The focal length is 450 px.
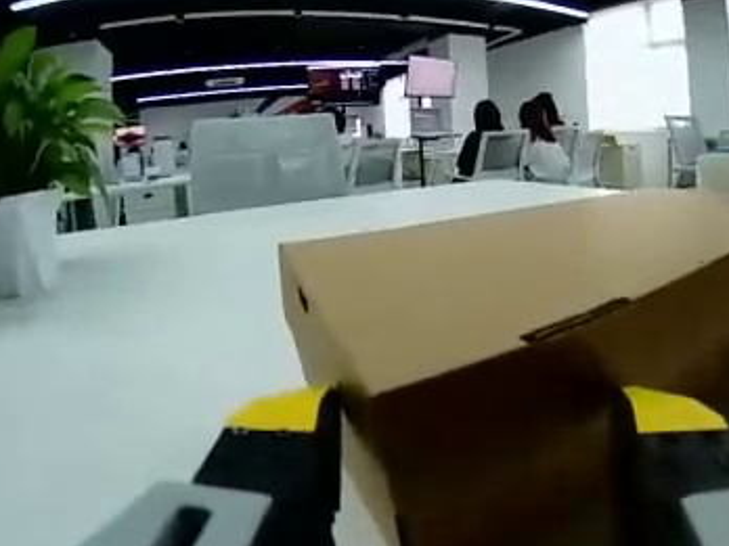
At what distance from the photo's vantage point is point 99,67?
4.51 m

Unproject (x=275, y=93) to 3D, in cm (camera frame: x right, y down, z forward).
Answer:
(-132.4, -240.7, 567.7)

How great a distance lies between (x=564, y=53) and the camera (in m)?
4.84

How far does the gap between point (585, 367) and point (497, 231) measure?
0.10 metres

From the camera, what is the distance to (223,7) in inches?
170.31

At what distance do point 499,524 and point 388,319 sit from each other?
0.07 meters

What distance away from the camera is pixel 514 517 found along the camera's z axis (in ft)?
0.39

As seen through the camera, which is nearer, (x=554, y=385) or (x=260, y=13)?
(x=554, y=385)

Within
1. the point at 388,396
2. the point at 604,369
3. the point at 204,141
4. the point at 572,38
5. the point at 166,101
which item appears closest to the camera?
the point at 388,396

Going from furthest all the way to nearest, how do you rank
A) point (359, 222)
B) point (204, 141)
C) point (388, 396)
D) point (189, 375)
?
point (204, 141), point (359, 222), point (189, 375), point (388, 396)

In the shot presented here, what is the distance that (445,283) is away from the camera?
0.473ft

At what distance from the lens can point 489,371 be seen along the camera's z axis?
96mm

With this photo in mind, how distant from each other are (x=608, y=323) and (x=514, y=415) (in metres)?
0.04

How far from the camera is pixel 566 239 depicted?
0.18 meters

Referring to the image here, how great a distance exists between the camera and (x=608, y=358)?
0.362ft

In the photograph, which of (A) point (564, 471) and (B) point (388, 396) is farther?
(A) point (564, 471)

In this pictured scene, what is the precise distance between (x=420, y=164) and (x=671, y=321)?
156.69 inches

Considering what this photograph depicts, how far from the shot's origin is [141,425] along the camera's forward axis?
0.23 metres

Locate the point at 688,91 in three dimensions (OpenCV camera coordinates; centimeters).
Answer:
(346.4, -192.1, 352.3)

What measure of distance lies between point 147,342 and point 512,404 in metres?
0.33

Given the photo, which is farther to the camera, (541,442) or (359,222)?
(359,222)

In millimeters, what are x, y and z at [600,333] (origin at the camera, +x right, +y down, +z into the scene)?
(62, 18, 106)

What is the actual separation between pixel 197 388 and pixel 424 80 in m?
3.80
